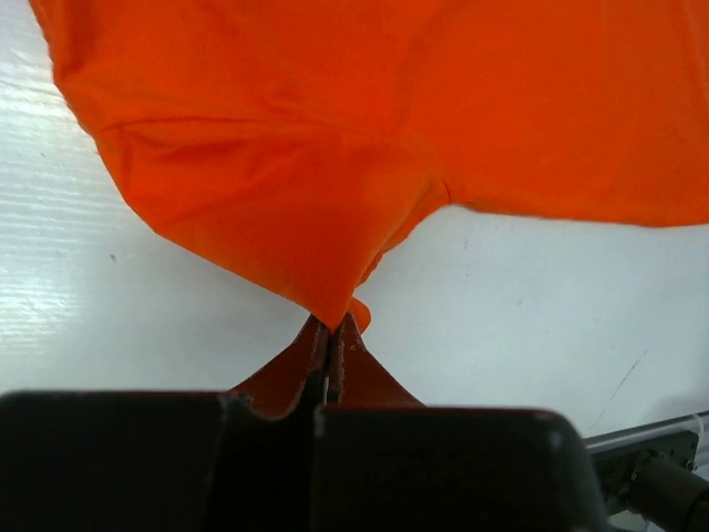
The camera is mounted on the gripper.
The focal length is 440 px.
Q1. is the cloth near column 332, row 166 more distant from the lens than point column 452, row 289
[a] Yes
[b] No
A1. b

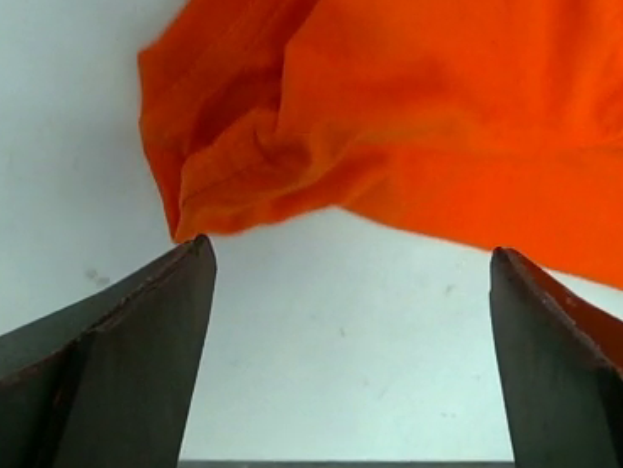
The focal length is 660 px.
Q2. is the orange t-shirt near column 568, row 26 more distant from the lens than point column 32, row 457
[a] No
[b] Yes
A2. b

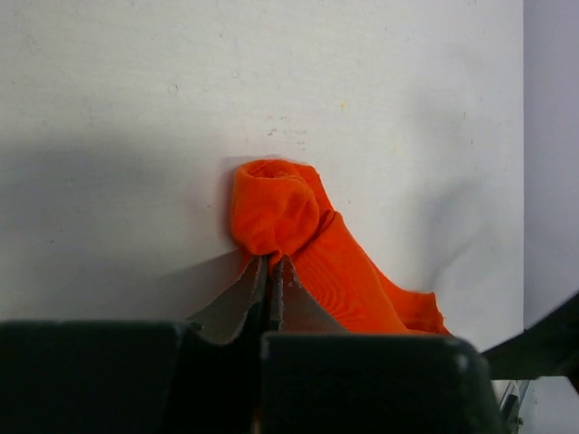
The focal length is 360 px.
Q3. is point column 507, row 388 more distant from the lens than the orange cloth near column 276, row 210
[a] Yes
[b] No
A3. a

